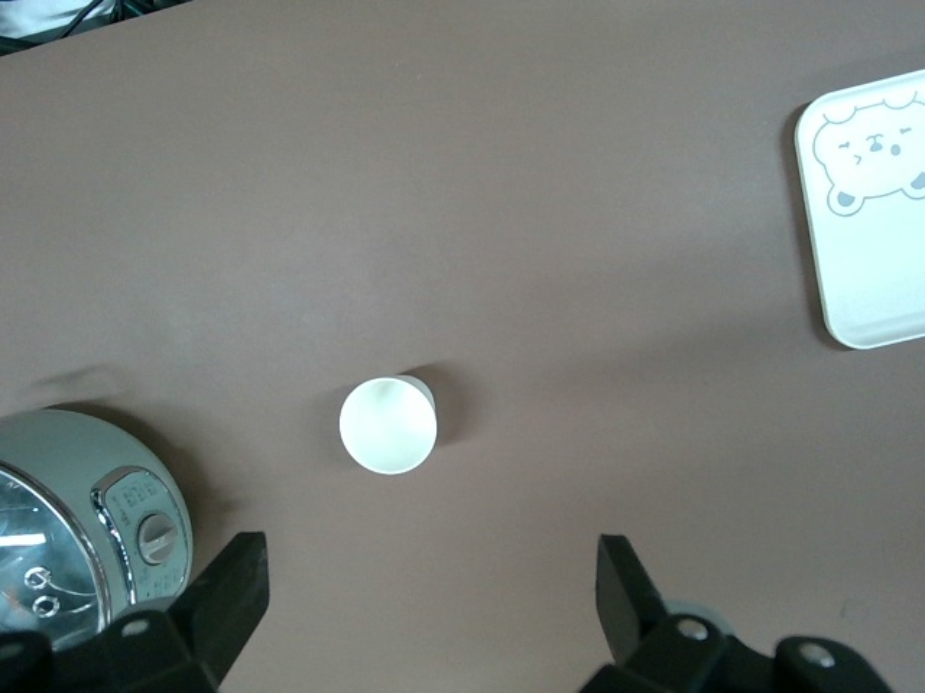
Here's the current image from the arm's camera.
Q1. If the arm must stay on the far side of the silver rice cooker @ (x=94, y=519) from the cup @ (x=390, y=412), which side of the silver rice cooker @ (x=94, y=519) should it be on, left or right?
A1. left

Q2. With a barrier placed midway between the silver rice cooker @ (x=94, y=519) and the cup @ (x=390, y=412), which side of it in the image, right or left, would the arm reach to grab the silver rice cooker @ (x=94, y=519)?
A2. left

